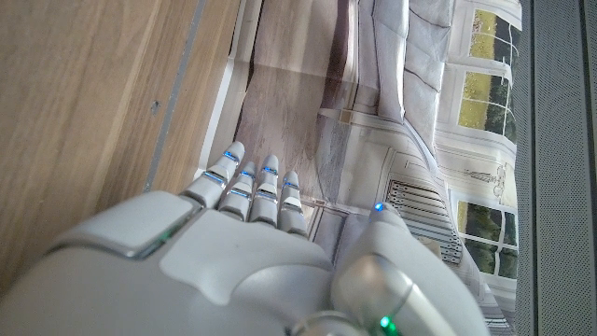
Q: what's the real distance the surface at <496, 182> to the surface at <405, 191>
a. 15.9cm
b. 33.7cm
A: b.
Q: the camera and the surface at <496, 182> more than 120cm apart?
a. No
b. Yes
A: a.
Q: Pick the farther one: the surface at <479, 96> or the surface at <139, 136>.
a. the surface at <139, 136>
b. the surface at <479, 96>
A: b.
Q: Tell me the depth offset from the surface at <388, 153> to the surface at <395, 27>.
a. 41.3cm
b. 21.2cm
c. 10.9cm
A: c.
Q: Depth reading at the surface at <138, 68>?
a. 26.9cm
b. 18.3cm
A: b.
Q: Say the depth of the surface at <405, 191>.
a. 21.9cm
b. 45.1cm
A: b.
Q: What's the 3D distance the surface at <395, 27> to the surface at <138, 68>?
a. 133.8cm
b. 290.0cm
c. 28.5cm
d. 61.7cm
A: d.
